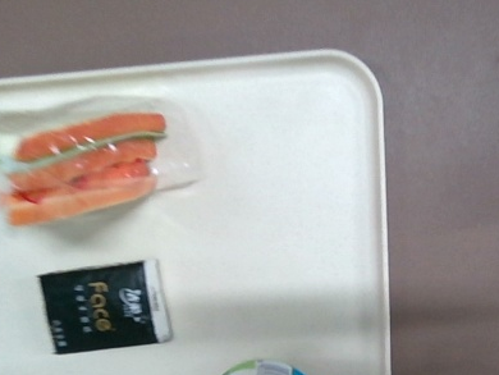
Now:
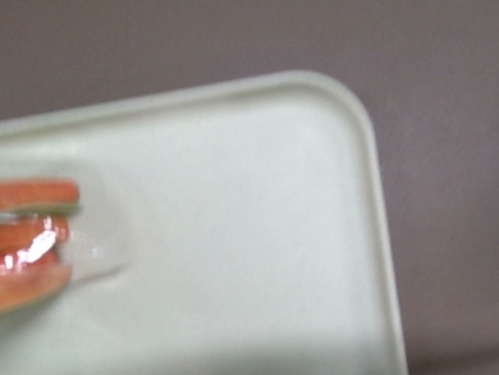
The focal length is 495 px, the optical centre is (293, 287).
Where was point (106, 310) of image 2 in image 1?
[180, 212]
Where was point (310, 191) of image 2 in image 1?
[333, 137]
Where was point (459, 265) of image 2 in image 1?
[434, 201]
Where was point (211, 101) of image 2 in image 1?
[267, 63]
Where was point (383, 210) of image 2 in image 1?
[384, 156]
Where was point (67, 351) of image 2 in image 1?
[150, 238]
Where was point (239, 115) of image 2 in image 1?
[287, 76]
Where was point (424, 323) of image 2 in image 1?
[404, 240]
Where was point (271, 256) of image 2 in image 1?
[301, 183]
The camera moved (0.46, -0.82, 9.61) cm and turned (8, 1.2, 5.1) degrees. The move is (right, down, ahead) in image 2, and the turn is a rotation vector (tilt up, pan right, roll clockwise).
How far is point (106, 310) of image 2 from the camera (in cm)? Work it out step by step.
Same point in image 1: (180, 212)
Lens distortion: small
Corrected for the turn = (180, 212) rotated by (-8, -1.2, -5.1) degrees = (167, 292)
Parallax in x = 167 - 106 = 61 px
Pixels from centre = 167 - 293 = -126 px
Depth = (focal length * move right - pixels from centre * move ahead) / parallax = (495 * 0.46 - (-126) * 9.61) / 61 = (227.7 - (-1210.86)) / 61 = 1438.56 / 61 = 23.6 cm
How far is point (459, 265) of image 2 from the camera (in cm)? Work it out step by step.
Same point in image 1: (434, 201)
Lens distortion: small
Corrected for the turn = (434, 201) rotated by (-8, -1.2, -5.1) degrees = (416, 260)
Parallax in x = 416 - 459 = -43 px
Pixels from centre = 416 - 293 = 123 px
Depth = (focal length * move right - pixels from centre * move ahead) / parallax = (495 * 0.46 - 123 * 9.61) / (-43) = (227.7 - 1182.03) / (-43) = -954.33 / (-43) = 22.2 cm
